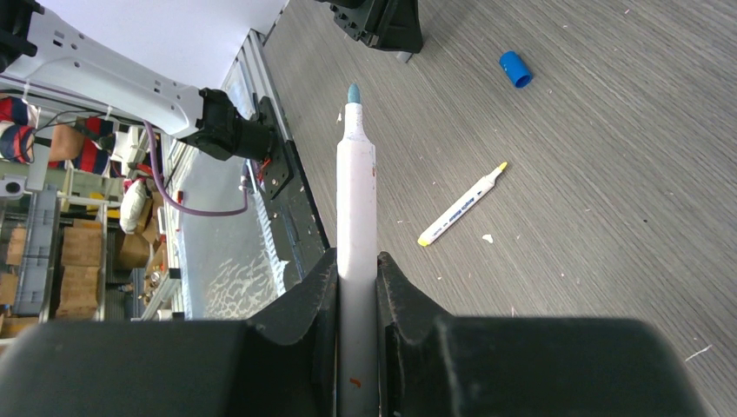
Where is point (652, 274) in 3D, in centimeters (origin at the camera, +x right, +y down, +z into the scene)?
(18.7, 4.0, 24.1)

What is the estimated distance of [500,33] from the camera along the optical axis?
0.346m

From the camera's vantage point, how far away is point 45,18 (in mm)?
370

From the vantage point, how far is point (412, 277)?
0.387 m

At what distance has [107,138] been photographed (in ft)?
4.338

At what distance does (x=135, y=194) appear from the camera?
10.432 ft

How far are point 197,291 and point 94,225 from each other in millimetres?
3700

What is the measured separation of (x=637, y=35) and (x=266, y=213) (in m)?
0.523

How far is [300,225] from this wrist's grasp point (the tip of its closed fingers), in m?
0.412

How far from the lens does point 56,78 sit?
1.287 ft

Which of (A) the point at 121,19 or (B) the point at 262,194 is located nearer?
(B) the point at 262,194

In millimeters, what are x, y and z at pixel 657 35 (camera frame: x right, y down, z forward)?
(202, -123, 256)

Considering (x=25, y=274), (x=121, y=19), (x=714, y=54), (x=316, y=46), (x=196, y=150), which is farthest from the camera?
(x=25, y=274)

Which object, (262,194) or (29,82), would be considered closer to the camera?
(262,194)

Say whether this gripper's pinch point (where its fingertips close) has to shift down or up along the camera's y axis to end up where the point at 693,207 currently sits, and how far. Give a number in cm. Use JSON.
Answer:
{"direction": "up", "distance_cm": 2.2}

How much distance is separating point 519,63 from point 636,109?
9.8 centimetres

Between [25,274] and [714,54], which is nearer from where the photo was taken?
[714,54]

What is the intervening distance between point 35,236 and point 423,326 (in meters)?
4.265

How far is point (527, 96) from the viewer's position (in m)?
0.319

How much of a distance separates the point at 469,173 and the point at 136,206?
3521 millimetres

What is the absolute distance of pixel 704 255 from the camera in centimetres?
22.3

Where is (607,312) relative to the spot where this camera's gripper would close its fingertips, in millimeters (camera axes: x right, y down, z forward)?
(171, 50, 106)

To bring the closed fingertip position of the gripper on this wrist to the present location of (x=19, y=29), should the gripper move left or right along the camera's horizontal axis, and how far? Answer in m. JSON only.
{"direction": "left", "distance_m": 0.321}

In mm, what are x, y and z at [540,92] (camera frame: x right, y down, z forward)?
(147, -101, 312)

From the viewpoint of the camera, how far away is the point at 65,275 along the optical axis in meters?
3.280

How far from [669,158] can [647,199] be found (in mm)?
29

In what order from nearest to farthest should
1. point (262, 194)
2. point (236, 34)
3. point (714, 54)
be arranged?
point (714, 54) → point (262, 194) → point (236, 34)
